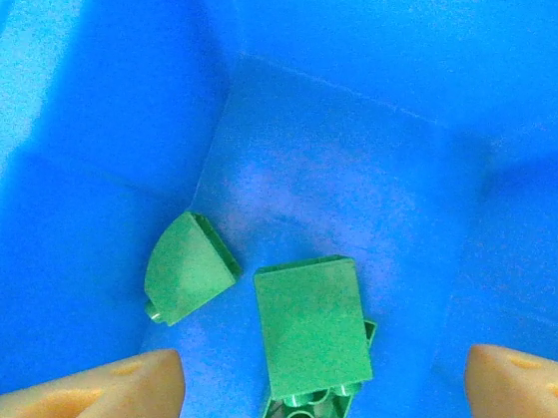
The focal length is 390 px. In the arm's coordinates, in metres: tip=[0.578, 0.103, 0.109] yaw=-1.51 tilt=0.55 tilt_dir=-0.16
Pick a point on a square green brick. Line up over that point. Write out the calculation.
Square green brick: pixel (309, 302)
Where the gripper would land: (314, 344)
Error right in the picture ≈ -0.001 m
Error up in the picture ≈ 0.013 m
Picture right, in the arm's axes = (cos(yaw), sin(yaw)) = (cos(-1.51), sin(-1.51)) = (0.061, -0.998)
Picture up, in the arm's axes = (-sin(yaw), cos(yaw)) = (0.998, 0.061)
Move = error right × picture right + error up × picture up = -0.001 × (0.061, -0.998) + 0.013 × (0.998, 0.061) = (0.013, 0.002) m
Goal = tip + move = (0.578, 0.103) + (0.013, 0.002) = (0.591, 0.105) m
Length of the move = √(0.013² + 0.002²) = 0.013 m
Lined up before the move (within 0.02 m)? 0.013 < 0.02, so yes
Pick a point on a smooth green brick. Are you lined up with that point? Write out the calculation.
Smooth green brick: pixel (192, 267)
Where the gripper would land: (314, 344)
Error right in the picture ≈ -0.041 m
Error up in the picture ≈ 0.024 m
Picture right, in the arm's axes = (cos(yaw), sin(yaw)) = (cos(-1.51), sin(-1.51)) = (0.061, -0.998)
Picture up, in the arm's axes = (-sin(yaw), cos(yaw)) = (0.998, 0.061)
Move = error right × picture right + error up × picture up = -0.041 × (0.061, -0.998) + 0.024 × (0.998, 0.061) = (0.021, 0.042) m
Goal = tip + move = (0.578, 0.103) + (0.021, 0.042) = (0.599, 0.145) m
Length of the move = √(0.021² + 0.042²) = 0.047 m
Lined up (within 0.02 m)? 0.047 ≥ 0.02, so no
